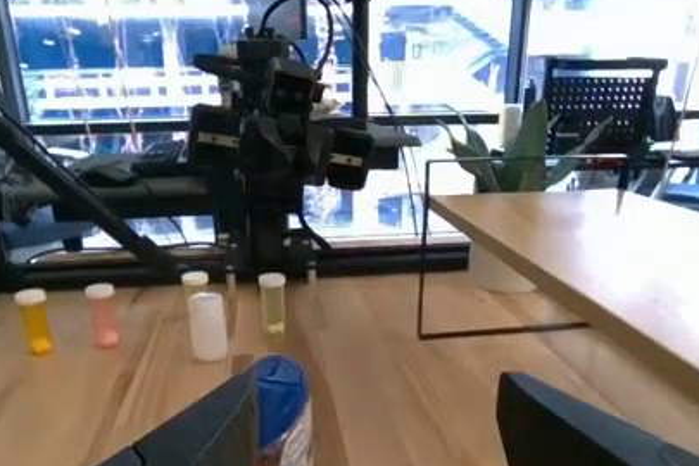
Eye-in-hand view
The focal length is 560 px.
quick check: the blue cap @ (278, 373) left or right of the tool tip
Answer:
left
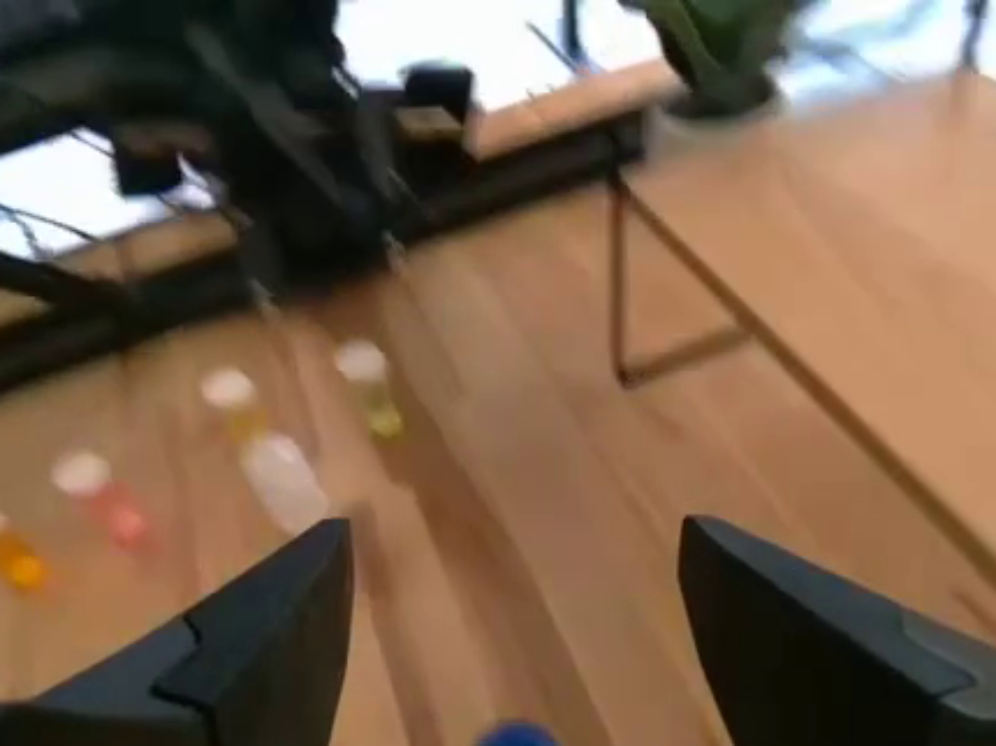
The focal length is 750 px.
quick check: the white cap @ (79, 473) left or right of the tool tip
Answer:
left
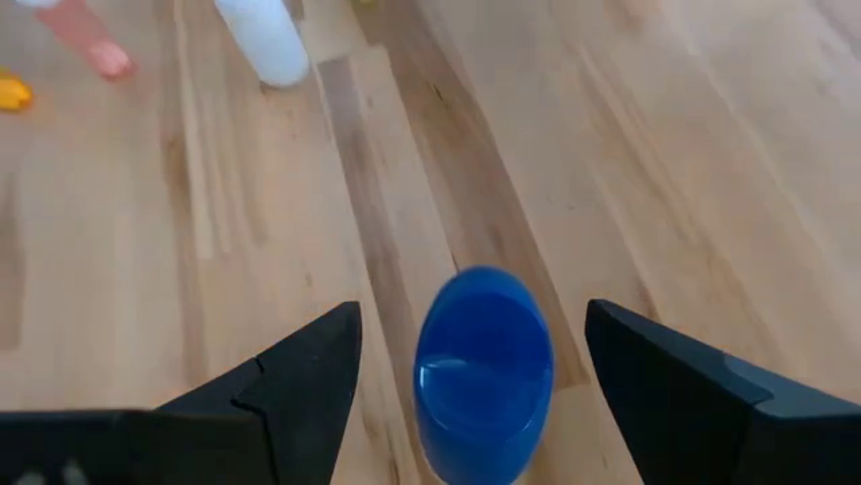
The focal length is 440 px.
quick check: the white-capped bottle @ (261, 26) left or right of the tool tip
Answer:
left
